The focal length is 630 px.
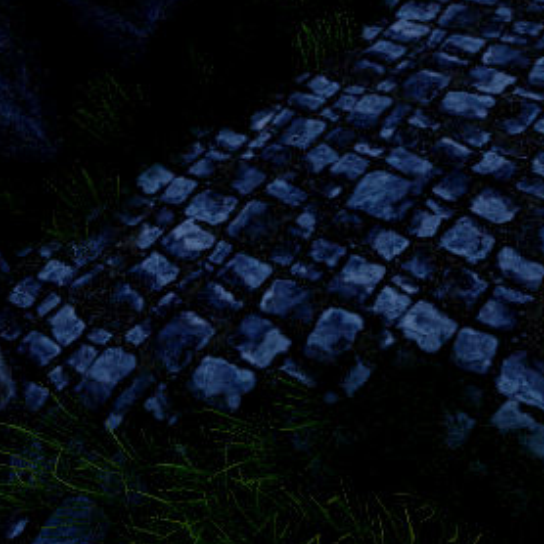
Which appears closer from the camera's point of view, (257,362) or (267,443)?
(267,443)

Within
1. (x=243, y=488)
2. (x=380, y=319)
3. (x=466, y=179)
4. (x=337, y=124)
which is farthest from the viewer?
(x=337, y=124)

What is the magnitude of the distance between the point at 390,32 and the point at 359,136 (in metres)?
1.41

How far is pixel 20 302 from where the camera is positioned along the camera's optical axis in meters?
5.05

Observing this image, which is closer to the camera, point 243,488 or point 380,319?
point 243,488

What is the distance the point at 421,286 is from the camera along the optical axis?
3874mm

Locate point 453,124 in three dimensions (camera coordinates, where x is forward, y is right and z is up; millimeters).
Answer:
(4606, 1403, 1149)

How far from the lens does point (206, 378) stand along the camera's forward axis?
4069 mm

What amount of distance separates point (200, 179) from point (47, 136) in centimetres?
153

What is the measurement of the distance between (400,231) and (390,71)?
6.01 ft

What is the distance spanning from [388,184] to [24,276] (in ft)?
9.28

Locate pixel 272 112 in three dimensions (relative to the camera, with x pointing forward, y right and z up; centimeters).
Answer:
(544, 4, 139)

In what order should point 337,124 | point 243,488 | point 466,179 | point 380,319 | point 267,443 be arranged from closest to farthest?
point 243,488, point 267,443, point 380,319, point 466,179, point 337,124

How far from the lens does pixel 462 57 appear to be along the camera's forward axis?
5.04 metres

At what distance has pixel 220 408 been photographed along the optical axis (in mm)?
3912

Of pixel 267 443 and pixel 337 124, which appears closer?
pixel 267 443

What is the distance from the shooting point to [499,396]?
10.8ft

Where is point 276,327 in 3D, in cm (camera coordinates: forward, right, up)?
(410, 6, -34)

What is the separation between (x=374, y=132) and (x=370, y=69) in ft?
2.77

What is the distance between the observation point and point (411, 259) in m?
4.02

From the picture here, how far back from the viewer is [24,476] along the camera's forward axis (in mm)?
4129

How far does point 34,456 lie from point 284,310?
1681 mm

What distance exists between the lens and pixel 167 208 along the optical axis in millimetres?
5139
